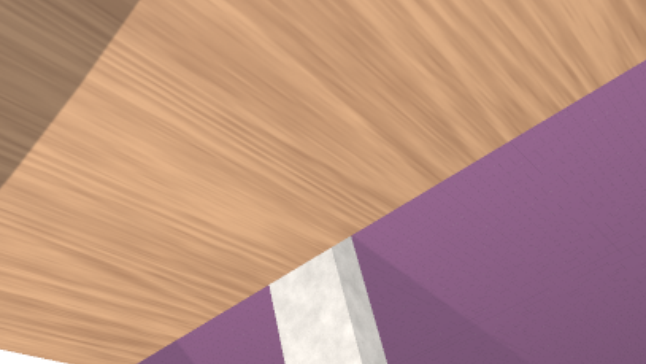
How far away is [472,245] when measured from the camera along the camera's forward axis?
2255mm

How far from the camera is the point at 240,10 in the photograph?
0.847 ft

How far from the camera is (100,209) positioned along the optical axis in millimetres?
330

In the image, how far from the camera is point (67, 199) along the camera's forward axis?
319mm

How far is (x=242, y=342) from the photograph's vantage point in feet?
7.993

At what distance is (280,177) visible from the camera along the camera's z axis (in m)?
0.340

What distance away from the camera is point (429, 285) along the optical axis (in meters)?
2.408

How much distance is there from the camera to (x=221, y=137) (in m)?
0.309

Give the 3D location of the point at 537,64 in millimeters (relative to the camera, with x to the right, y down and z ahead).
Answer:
(91, -50, 315)

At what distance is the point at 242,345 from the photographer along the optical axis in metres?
2.455

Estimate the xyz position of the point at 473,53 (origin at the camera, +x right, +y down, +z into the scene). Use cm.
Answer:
(6.1, -5.2, 30.1)

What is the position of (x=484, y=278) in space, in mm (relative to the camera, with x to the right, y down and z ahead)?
(538, 322, 2463)
